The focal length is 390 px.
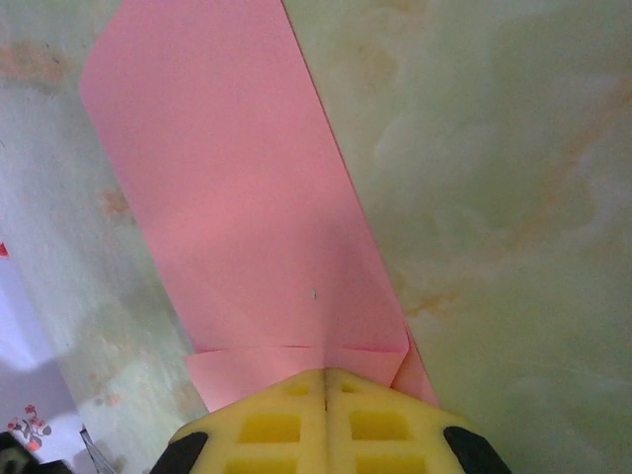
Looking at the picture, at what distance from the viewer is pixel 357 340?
3.25 inches

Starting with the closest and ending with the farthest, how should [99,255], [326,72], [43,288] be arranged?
1. [326,72]
2. [99,255]
3. [43,288]

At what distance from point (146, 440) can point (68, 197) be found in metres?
0.184

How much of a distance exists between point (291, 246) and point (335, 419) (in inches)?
1.47

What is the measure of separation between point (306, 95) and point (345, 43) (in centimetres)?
1.2

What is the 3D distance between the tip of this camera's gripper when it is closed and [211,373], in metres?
0.070

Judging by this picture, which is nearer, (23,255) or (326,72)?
(326,72)

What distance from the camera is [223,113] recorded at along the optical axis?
89 mm

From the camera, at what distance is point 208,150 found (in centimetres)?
9.9

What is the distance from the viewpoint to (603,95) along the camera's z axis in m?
0.042

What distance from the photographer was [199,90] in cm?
9.3

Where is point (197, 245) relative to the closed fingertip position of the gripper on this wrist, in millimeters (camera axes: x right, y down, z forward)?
(-40, -34, 27)

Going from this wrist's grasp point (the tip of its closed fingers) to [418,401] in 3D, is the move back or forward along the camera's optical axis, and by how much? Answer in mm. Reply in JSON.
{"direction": "back", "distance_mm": 20}

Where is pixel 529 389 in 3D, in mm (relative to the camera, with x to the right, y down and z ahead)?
(33, 24, 59)

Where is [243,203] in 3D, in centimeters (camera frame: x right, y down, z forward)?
(-1.9, -0.8, 9.6)

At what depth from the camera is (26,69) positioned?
0.190 meters

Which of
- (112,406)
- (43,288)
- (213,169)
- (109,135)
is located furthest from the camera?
(43,288)

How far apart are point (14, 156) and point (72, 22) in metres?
0.200

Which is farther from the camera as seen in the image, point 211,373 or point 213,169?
point 211,373

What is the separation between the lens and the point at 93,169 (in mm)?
167

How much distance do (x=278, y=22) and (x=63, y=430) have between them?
765 mm

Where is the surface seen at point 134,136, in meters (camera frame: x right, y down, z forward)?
(-0.061, -0.034, 0.127)

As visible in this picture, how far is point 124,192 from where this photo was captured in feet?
0.490

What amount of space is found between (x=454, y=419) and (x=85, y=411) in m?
0.567

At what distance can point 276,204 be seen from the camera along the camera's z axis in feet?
0.286

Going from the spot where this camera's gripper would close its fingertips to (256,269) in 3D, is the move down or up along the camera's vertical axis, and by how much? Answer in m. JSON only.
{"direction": "up", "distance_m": 0.028}

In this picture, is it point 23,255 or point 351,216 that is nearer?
point 351,216
